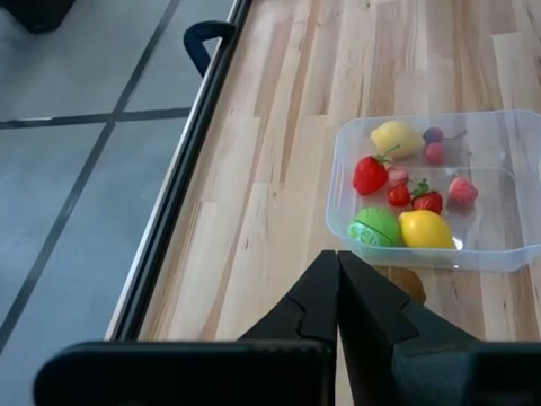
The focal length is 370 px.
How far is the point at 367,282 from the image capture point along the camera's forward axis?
0.264 feet

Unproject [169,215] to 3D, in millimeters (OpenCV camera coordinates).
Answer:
(-129, 17, 489)

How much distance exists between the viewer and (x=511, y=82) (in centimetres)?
43.5

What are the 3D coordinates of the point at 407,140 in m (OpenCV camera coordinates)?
(0.157, -0.072, 0.404)

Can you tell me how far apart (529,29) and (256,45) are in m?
0.416

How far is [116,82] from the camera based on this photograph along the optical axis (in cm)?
223.5

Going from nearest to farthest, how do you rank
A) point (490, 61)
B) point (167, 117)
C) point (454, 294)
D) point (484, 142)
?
point (454, 294) → point (484, 142) → point (490, 61) → point (167, 117)

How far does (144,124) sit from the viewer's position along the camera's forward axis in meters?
1.958

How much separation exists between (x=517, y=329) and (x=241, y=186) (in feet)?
1.119

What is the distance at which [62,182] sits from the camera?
191.8 centimetres

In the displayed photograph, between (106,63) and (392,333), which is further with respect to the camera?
(106,63)

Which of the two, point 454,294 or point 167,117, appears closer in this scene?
point 454,294

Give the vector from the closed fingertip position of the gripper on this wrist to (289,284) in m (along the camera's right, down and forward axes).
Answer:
(-0.001, 0.068, 0.287)

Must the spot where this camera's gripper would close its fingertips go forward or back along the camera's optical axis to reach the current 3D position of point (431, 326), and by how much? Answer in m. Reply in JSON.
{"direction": "back", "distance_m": 0.048}

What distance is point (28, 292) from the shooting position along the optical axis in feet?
5.325

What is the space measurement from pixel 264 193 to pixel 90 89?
86.37 inches

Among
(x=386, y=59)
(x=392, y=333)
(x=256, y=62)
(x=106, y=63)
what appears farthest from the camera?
(x=106, y=63)

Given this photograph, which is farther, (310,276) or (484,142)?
(484,142)

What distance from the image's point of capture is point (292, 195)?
0.448 m

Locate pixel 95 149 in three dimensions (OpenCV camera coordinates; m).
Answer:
(-0.892, -0.274, 1.972)

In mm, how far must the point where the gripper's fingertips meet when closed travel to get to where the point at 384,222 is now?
279

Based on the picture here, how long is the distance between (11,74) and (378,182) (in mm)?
2992

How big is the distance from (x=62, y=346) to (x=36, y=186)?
2.965 feet

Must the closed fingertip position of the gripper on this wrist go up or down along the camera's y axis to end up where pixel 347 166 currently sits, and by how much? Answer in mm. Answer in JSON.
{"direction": "up", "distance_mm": 65}

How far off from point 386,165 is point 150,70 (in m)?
2.085

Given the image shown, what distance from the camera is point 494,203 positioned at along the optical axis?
0.361 metres

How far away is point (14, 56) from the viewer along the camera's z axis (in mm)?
2744
